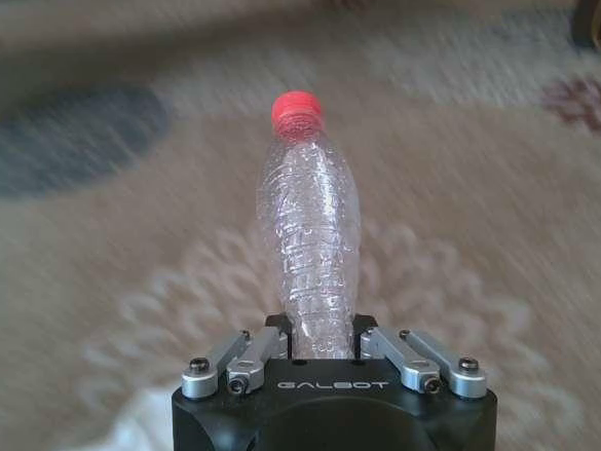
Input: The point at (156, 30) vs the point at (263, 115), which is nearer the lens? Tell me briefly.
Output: Looks like the point at (263, 115).
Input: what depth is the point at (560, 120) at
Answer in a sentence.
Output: I'd estimate 64.0cm.
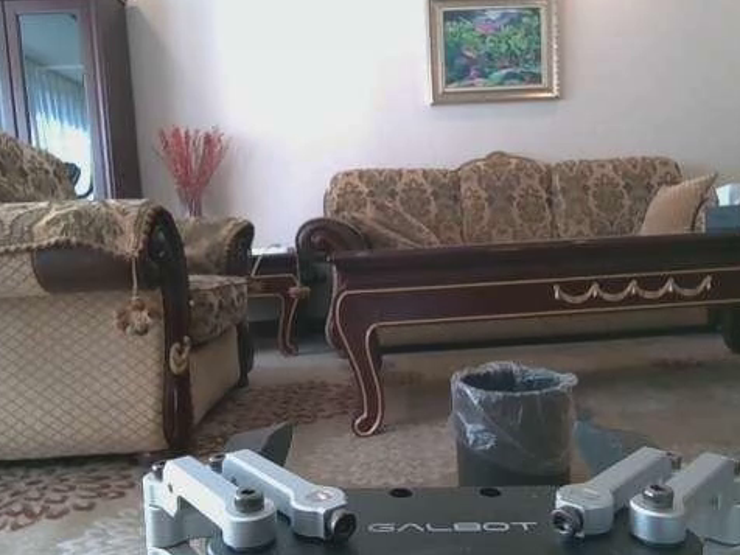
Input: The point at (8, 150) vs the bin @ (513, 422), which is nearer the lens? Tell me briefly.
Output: Looks like the bin @ (513, 422).
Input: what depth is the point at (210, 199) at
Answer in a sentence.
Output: I'd estimate 376.0cm.
